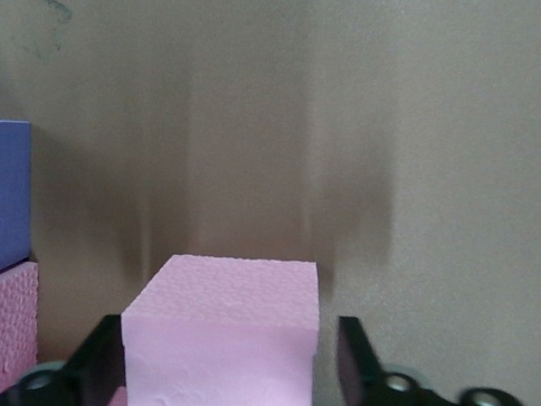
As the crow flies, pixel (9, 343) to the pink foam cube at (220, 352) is 102mm.
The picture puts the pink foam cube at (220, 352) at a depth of 127mm.
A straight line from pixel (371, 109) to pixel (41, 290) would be 161mm long.
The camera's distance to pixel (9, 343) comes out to 173mm.
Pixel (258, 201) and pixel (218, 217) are 18mm apart.
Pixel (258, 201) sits 177mm from the camera.
